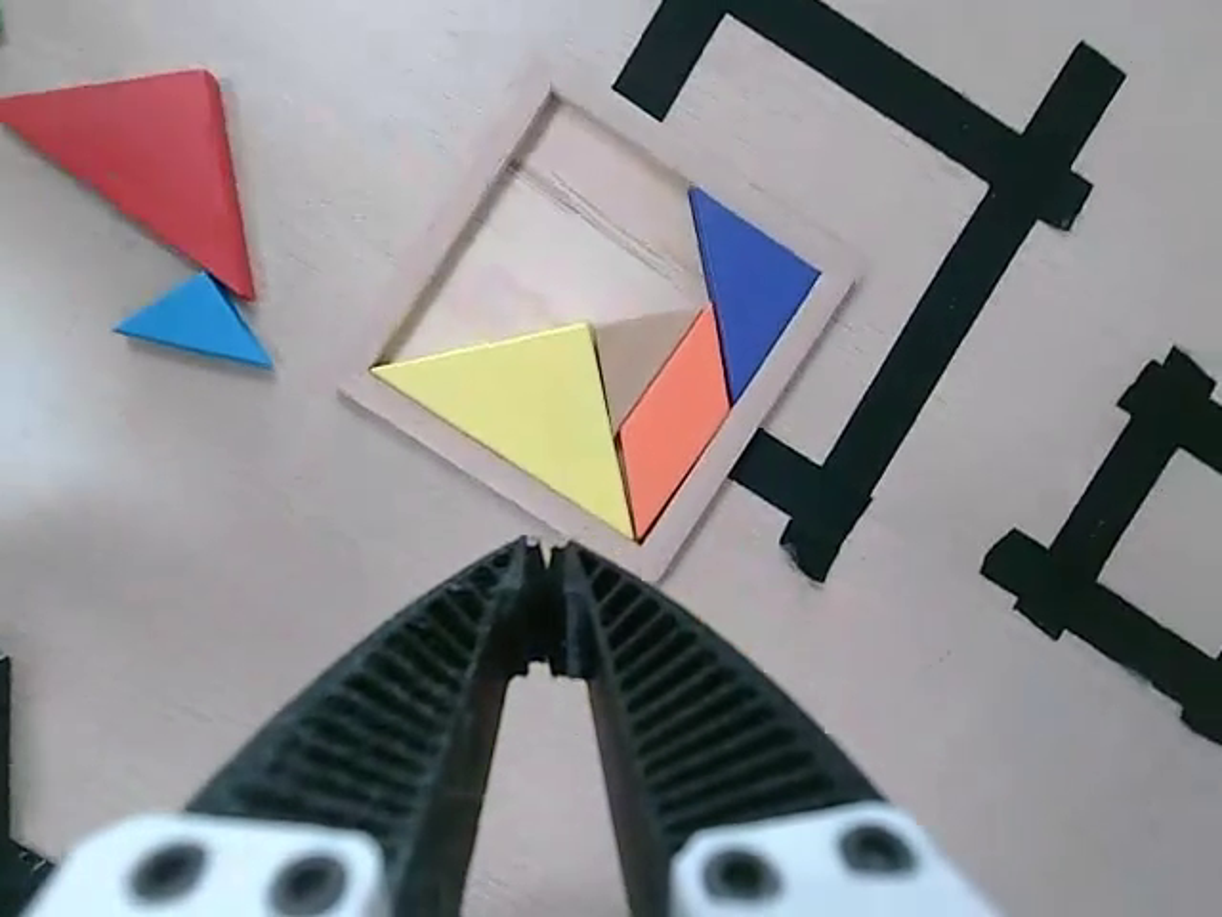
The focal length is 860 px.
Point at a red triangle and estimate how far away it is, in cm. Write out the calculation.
Location: (155, 161)
Edges: (118, 210), (215, 79)
Span in pixels = √((215 - 118)² + (210 - 79)²) = 163 px
Real span ≈ 5.1 cm
Depth = focal length × real span / span in pixels = 860 × 5.1 / 163 = 26.9 cm
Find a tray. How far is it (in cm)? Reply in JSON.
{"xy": [453, 234], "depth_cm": 27.8}
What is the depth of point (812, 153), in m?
0.283
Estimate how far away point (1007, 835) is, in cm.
29.3
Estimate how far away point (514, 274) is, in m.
0.279
